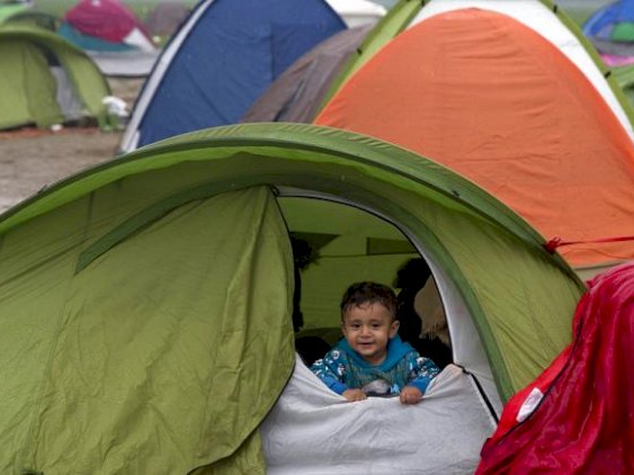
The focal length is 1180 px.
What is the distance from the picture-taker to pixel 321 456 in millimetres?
4000

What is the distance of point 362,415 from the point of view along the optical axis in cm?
401

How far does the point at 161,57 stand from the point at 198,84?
48 cm

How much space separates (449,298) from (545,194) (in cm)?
263

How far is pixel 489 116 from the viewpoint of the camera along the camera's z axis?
22.4ft

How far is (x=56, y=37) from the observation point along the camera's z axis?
1398 cm

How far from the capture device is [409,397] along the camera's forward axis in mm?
4026

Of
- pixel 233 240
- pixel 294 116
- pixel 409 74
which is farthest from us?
pixel 294 116

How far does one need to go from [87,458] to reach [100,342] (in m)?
0.41

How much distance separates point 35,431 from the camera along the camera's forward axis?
392cm

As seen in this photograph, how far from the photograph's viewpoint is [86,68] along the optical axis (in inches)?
571

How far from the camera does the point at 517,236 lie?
4315 millimetres

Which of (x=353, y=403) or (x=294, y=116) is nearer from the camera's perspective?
(x=353, y=403)

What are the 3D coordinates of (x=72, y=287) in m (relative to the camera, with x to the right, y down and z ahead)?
(-0.87, 0.18, 4.20)

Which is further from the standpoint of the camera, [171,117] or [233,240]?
[171,117]

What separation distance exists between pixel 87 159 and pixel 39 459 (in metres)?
8.47

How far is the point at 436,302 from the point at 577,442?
1639 millimetres

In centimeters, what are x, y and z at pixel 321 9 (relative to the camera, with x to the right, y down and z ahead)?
(4, -216, 1117)

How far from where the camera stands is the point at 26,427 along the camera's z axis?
12.9ft

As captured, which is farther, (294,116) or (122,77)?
(122,77)

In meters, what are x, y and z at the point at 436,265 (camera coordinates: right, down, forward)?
(0.43, 0.10, 4.22)

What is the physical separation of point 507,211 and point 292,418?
3.59 ft

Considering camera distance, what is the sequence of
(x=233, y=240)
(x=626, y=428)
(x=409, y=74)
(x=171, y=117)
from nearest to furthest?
1. (x=626, y=428)
2. (x=233, y=240)
3. (x=409, y=74)
4. (x=171, y=117)
